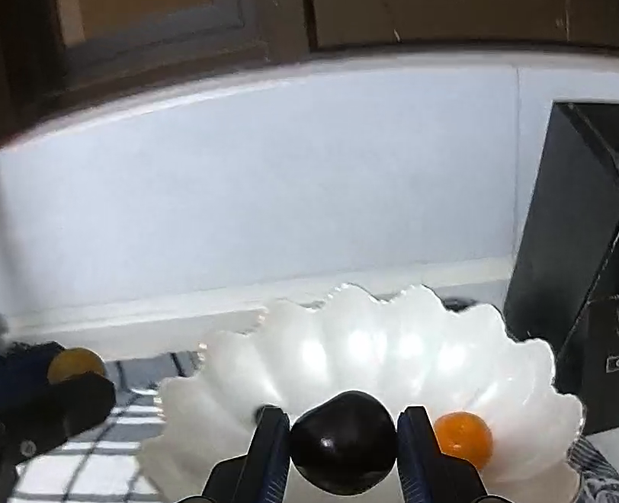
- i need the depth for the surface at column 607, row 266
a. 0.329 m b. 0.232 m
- b
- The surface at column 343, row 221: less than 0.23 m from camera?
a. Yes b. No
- b
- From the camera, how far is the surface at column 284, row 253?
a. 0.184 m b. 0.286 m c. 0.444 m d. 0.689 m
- c
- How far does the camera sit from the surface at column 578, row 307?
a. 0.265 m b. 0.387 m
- a
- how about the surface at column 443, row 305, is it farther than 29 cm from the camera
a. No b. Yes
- b
